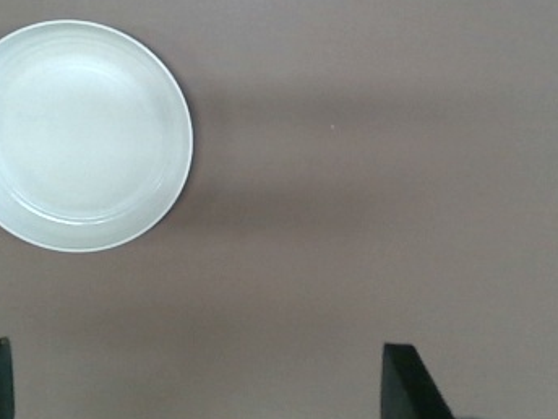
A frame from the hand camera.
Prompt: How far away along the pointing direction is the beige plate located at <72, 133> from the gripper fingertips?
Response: Roughly 38.3 centimetres.

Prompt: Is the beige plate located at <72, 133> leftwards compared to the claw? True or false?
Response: True.

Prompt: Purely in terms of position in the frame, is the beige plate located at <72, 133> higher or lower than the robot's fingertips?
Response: Higher.

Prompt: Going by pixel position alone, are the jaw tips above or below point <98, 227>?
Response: Below.

